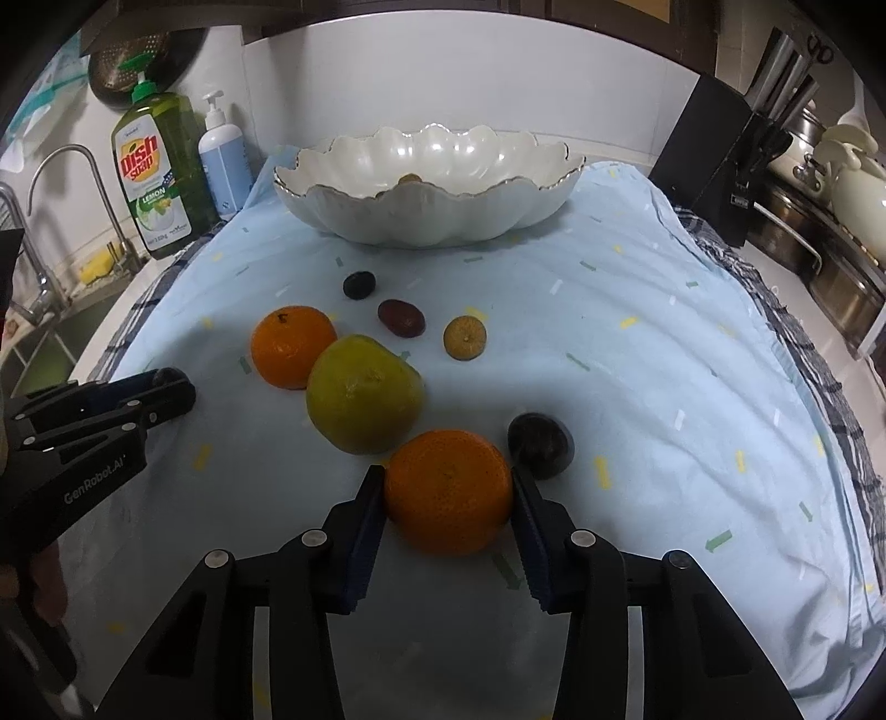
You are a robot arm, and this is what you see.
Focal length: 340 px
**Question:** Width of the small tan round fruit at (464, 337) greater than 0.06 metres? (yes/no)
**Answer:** No

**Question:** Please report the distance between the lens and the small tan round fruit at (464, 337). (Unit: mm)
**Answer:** Roughly 169 millimetres.

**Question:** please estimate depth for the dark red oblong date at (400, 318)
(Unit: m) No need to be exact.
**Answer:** That's 0.19 metres.

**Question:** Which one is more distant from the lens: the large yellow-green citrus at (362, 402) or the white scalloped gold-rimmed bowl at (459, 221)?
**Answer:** Probably the white scalloped gold-rimmed bowl.

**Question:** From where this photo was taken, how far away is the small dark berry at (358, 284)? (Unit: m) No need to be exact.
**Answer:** Depth: 0.21 metres.

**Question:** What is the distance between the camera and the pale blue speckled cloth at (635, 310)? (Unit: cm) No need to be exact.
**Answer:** Looks like 20 centimetres.

